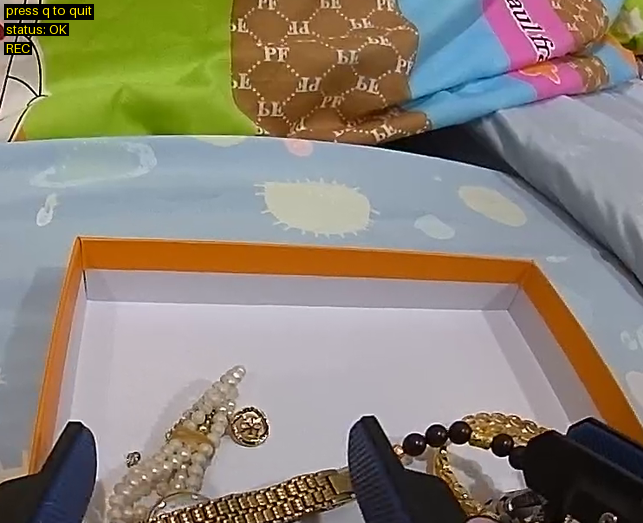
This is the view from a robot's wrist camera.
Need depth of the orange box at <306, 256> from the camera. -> 214 millimetres.
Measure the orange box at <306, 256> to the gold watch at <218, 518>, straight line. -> 111 millimetres.
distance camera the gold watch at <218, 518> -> 133 millimetres.
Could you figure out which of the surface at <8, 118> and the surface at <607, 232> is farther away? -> The surface at <607, 232>.
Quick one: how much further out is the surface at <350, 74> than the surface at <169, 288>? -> 166 millimetres.
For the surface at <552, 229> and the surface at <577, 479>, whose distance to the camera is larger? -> The surface at <552, 229>.
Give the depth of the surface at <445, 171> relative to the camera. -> 382 millimetres.
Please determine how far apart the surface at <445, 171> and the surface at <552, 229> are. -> 89 millimetres.
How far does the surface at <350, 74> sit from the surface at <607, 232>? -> 216 millimetres.
